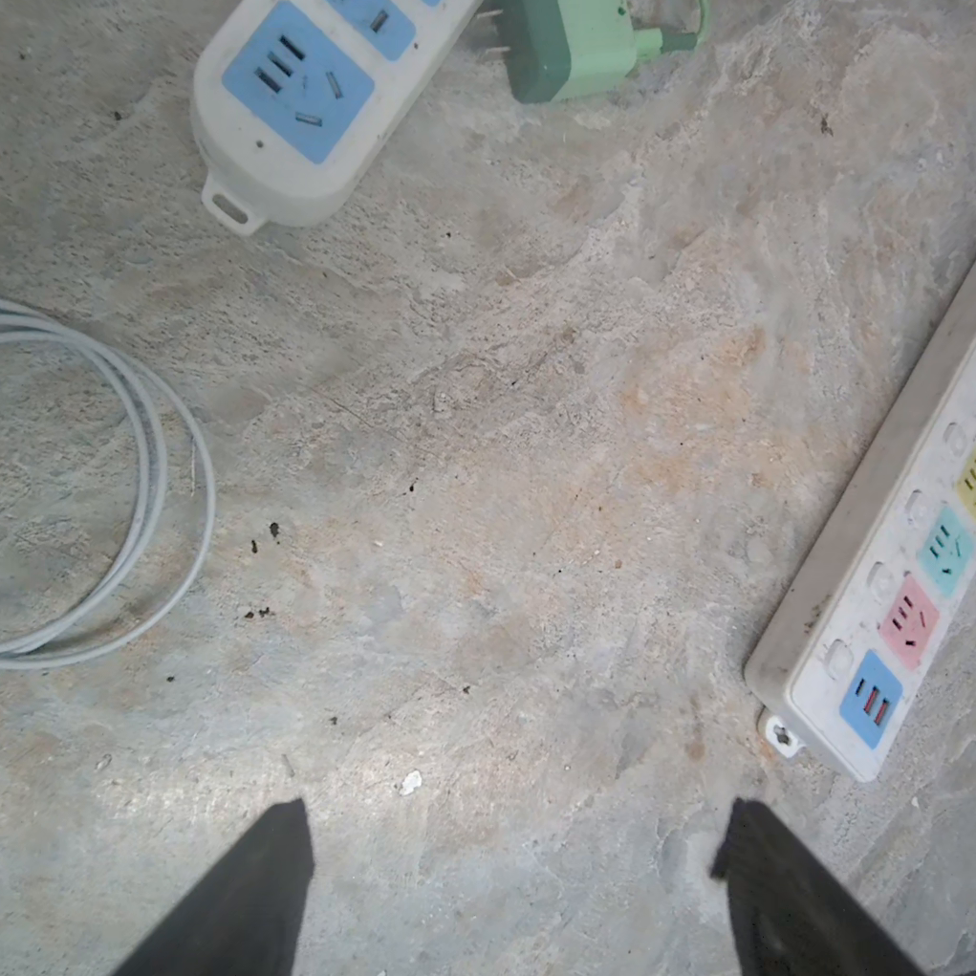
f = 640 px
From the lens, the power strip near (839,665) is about 29 centimetres away.
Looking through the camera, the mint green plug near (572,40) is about 23 centimetres away.
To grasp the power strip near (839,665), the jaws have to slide right.
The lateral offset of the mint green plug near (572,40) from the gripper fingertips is 2 centimetres right.
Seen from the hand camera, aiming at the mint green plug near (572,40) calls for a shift up.
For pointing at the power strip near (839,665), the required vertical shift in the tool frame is down.
